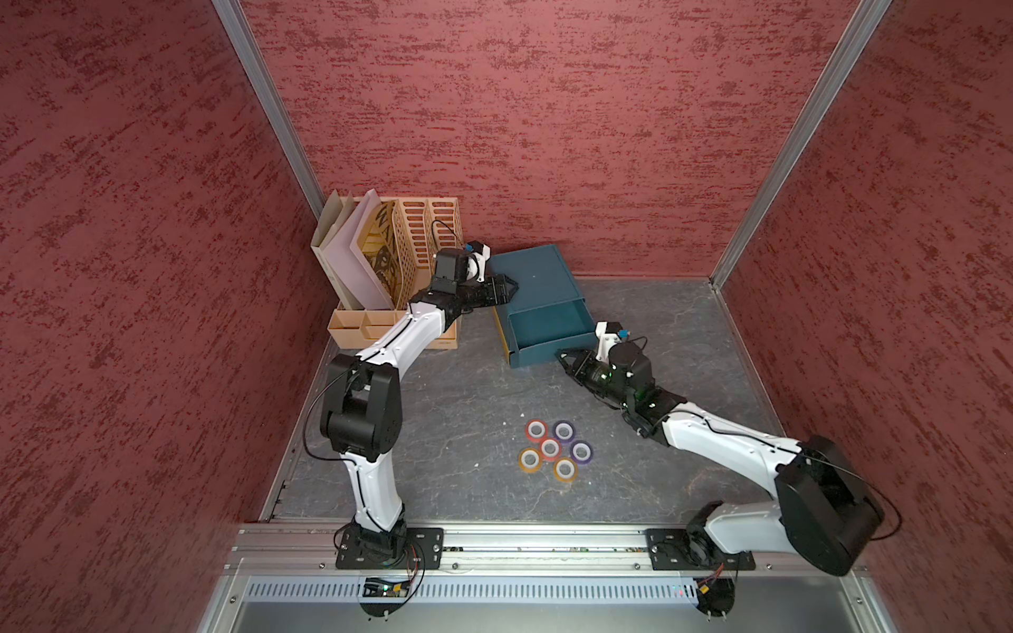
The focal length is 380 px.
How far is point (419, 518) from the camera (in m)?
0.792
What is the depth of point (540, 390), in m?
0.986
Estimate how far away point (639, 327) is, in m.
1.127
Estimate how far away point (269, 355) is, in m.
0.859
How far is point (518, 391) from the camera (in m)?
0.993
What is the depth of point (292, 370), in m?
0.952
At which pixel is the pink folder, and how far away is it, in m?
(362, 293), 0.998 m
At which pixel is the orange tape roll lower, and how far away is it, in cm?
(565, 469), 86.0 cm
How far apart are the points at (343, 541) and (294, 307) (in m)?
0.558
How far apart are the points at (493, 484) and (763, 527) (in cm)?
50.8
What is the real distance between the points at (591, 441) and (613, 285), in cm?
52.2
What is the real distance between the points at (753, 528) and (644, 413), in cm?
21.0
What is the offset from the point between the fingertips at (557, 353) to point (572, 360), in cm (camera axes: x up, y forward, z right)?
-1.0, -2.9, 2.9
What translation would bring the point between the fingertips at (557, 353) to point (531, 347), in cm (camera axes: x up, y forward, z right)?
1.5, -3.0, -5.7
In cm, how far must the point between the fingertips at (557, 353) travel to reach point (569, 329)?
10.1
